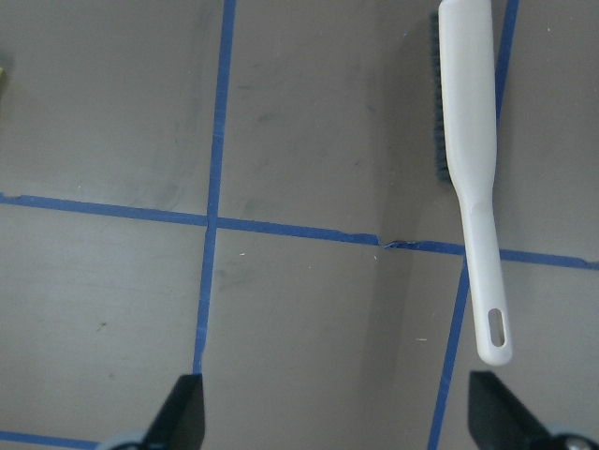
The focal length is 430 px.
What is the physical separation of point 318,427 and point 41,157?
0.365 m

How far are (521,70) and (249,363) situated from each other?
36.3 cm

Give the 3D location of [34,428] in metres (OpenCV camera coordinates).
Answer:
(-0.272, 0.208, 0.432)

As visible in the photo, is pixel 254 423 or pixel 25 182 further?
pixel 254 423

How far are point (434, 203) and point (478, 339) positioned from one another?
0.412 feet

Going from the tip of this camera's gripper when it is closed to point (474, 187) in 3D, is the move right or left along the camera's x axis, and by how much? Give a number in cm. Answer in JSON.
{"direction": "right", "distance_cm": 11.9}

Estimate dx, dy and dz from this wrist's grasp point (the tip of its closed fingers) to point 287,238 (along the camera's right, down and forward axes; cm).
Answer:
(-2.7, -4.5, 24.0)

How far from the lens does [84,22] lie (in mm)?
369

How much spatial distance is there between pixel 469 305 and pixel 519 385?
0.099m

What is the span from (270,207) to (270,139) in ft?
0.201

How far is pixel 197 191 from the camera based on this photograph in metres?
0.392

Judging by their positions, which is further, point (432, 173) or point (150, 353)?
point (150, 353)

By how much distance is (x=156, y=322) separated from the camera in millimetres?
413

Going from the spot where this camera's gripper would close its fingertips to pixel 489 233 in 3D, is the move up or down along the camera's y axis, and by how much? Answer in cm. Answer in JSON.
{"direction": "up", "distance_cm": 5.1}

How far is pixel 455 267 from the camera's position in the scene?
1.320ft

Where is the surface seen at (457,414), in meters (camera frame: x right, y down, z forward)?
(0.150, 0.190, 0.427)

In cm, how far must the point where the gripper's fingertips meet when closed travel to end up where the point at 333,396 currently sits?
28.7

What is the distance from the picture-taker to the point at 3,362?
1.379ft

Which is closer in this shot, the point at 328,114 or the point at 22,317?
the point at 328,114

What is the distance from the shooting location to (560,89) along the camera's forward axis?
375 millimetres

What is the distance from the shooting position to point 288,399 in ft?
1.396

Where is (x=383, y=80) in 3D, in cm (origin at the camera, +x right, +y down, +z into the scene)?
(6.8, -12.3, 37.6)

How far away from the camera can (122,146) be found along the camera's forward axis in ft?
1.267

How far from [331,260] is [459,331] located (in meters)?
0.140

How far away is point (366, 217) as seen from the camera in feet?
1.299
